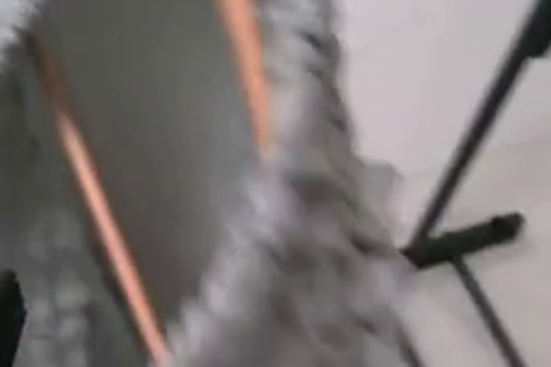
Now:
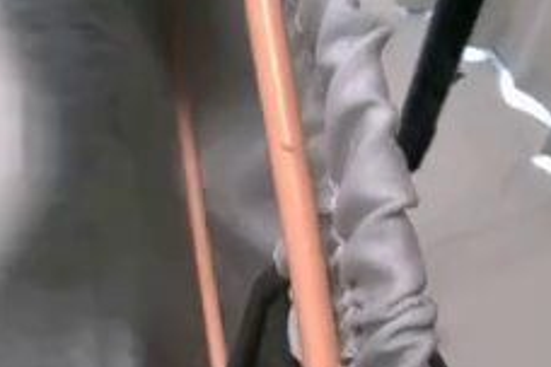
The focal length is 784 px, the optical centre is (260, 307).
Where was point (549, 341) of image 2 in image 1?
out of view
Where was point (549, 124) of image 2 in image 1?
out of view
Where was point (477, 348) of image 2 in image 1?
out of view
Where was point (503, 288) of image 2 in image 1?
out of view
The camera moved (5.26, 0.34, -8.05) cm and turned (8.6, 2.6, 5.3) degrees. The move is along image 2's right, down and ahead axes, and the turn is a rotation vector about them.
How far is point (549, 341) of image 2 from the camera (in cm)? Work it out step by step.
In image 1: out of view, so can't triangulate
Depth ≈ 137.0 cm
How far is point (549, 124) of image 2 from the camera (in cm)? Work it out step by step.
In image 1: out of view, so can't triangulate
Depth ≈ 168.6 cm
